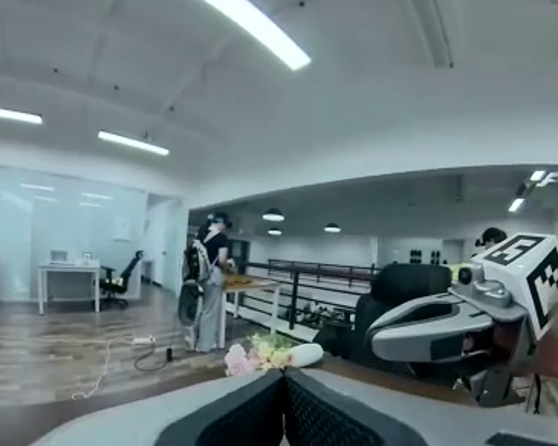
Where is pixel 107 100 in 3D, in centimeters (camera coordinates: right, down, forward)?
(-280.4, -213.9, 317.0)

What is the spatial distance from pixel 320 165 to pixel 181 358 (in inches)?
112.38

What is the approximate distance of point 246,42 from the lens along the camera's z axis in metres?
2.47

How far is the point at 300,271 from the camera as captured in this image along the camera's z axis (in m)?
3.18

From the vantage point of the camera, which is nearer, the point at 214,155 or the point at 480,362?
the point at 480,362

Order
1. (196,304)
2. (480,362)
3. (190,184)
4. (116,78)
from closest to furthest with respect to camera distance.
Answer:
(480,362) → (196,304) → (116,78) → (190,184)

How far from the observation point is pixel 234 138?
4266 millimetres

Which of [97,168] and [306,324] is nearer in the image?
[306,324]

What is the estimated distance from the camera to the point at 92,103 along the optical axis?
127.31 inches

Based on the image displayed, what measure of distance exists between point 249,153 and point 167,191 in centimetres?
211.0

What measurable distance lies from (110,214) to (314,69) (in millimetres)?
4244

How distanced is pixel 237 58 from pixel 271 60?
43.5 cm

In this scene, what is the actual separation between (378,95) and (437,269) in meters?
2.56

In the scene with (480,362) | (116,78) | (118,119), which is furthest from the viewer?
(118,119)

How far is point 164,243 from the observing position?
5.34 metres

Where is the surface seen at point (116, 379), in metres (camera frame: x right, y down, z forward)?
(-1.395, 1.296, 1.445)

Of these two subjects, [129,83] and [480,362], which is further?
[129,83]

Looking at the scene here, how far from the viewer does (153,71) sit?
9.587 ft

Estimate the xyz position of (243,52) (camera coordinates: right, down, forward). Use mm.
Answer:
(-427, -2163, 2621)

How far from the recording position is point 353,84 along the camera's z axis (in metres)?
2.74

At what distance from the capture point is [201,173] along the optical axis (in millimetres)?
5015

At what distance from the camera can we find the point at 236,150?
13.838 feet

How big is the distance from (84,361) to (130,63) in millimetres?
3812
